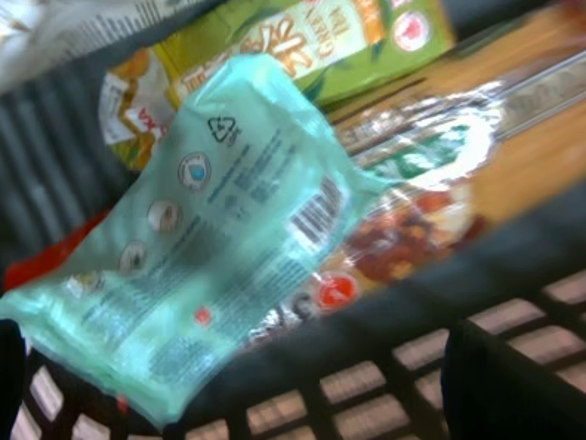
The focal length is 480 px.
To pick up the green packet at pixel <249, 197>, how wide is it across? 7 centimetres.
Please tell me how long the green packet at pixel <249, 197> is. 13 centimetres.
